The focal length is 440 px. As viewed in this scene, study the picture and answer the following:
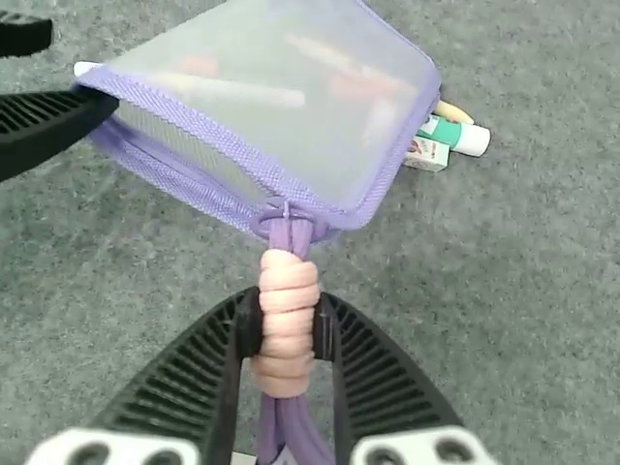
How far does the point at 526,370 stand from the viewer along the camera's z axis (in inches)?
11.00

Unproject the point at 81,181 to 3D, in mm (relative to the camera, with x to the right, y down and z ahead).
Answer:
(-142, -31, 263)

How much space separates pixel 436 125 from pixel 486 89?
0.063 meters

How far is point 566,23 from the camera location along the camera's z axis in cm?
35.3

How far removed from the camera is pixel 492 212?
0.989ft

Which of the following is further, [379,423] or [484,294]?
[484,294]

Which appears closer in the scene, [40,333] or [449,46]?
[40,333]

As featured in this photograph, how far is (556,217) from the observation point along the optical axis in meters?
0.309

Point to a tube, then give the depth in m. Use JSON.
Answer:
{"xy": [454, 136], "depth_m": 0.296}

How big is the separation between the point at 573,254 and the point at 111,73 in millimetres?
300

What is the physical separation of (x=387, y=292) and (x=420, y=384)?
186mm

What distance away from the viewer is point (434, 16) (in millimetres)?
331

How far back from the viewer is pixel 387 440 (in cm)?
7.8

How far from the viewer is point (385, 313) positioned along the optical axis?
0.898ft

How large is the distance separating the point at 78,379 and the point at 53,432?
2.9 cm

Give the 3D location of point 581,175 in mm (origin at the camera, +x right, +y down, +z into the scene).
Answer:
(191, -42, 319)

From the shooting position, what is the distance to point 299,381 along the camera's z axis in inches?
4.93

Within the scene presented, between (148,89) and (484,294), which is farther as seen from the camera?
(484,294)
